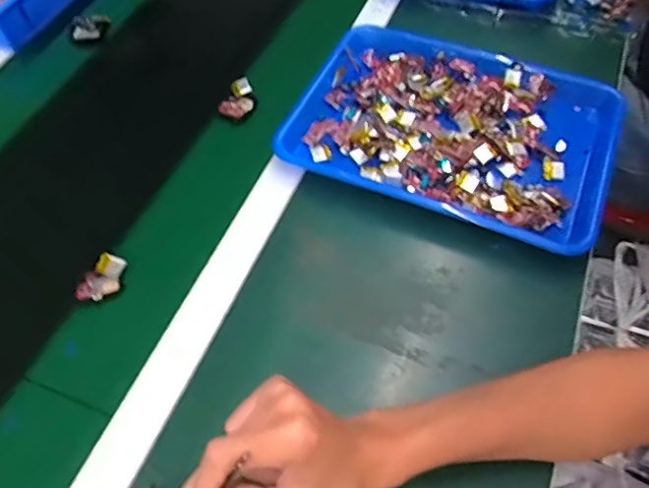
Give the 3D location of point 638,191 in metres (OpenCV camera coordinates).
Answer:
(0.474, -0.079, 0.860)

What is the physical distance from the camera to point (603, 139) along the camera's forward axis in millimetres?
621

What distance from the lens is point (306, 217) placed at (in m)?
0.556

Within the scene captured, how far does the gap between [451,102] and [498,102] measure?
51 millimetres

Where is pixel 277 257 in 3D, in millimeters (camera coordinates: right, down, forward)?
(-43, 12, 529)

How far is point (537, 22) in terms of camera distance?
2.431ft

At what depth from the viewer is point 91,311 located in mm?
531

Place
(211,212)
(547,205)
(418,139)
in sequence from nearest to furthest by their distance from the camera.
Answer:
1. (547,205)
2. (418,139)
3. (211,212)

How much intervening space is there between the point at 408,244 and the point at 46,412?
1.139 feet

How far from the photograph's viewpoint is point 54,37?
76.0cm

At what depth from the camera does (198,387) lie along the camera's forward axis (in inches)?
18.53

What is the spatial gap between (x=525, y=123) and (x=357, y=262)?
25.3 centimetres

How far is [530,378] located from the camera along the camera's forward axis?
1.349 ft

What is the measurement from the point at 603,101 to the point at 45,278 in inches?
30.03

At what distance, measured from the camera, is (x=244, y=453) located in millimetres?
319

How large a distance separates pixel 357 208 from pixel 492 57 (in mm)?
259

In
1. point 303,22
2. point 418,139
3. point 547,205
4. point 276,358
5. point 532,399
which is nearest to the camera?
point 532,399

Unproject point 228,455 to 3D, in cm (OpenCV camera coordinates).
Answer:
(-5.4, 11.9, 32.2)

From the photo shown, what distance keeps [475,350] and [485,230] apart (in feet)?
0.371

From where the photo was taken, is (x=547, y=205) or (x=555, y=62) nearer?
(x=547, y=205)

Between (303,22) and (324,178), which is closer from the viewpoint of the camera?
(324,178)

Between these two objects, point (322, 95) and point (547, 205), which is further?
point (322, 95)

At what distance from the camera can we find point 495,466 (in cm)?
42.1
